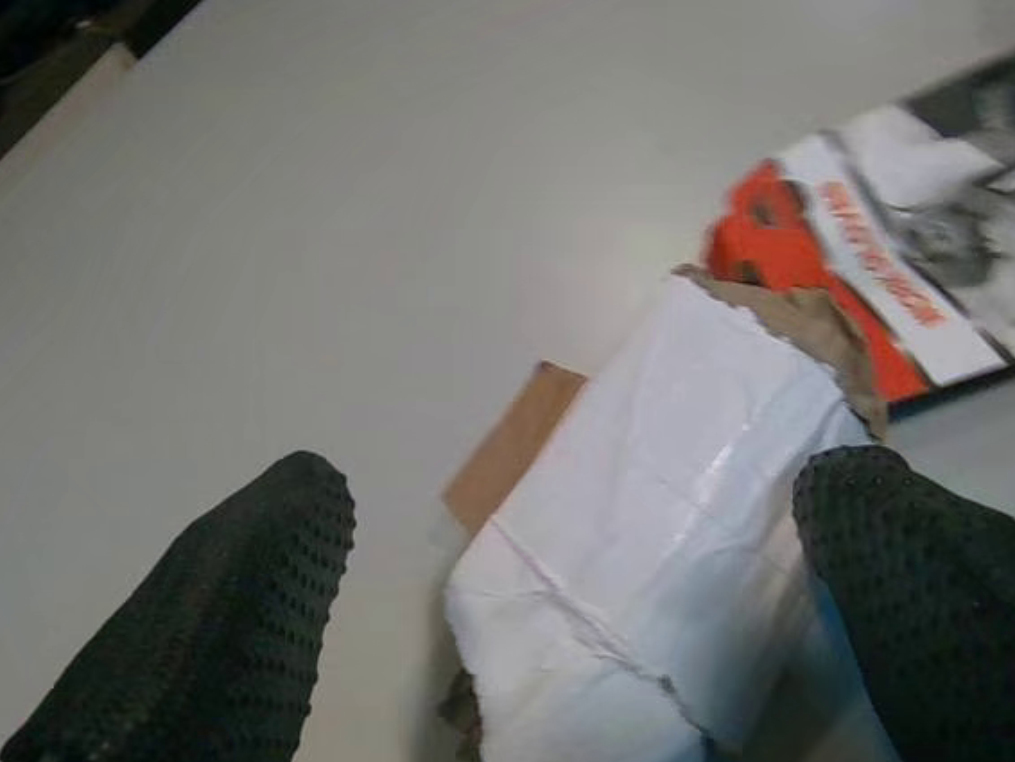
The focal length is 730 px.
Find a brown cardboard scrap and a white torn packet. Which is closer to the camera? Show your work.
Brown cardboard scrap: at (511, 438), depth ≈ 15.8 cm
White torn packet: at (657, 536), depth ≈ 10.5 cm
Comparison: 10.5 < 15.8
Closer: white torn packet
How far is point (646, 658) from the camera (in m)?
0.100
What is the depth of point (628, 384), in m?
0.120
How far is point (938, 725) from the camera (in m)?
0.073
